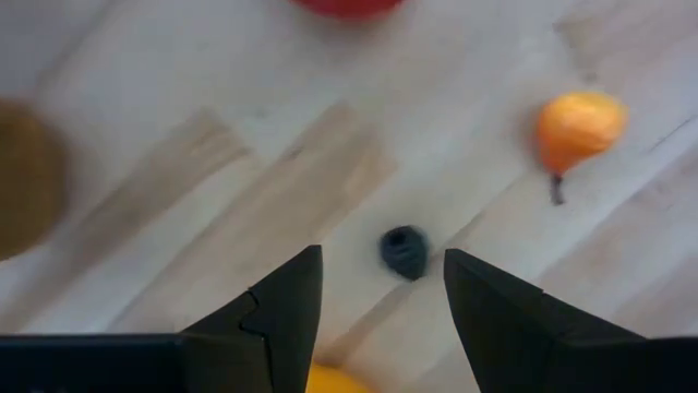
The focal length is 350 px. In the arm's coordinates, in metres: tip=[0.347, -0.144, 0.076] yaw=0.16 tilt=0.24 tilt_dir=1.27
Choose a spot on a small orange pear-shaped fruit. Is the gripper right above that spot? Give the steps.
Small orange pear-shaped fruit: pixel (582, 119)
Going straight down, the gripper lands at: (358, 221)
Gap right in the image ≈ 0.088 m
Gap up in the image ≈ 0.047 m
Image right, in the arm's axes = (cos(yaw), sin(yaw)) = (cos(0.16), sin(0.16)) = (0.987, 0.159)
Image up, in the arm's axes = (-sin(yaw), cos(yaw)) = (-0.159, 0.987)
Move = gap right × image right + gap up × image up = 0.088 × (0.987, 0.159) + 0.047 × (-0.159, 0.987) = (0.079, 0.060) m
Goal = tip + move = (0.347, -0.144) + (0.079, 0.060) = (0.426, -0.084) m
Length of the move = √(0.079² + 0.060²) = 0.099 m
Lined up (within 0.02 m)? 0.099 ≥ 0.02, so no
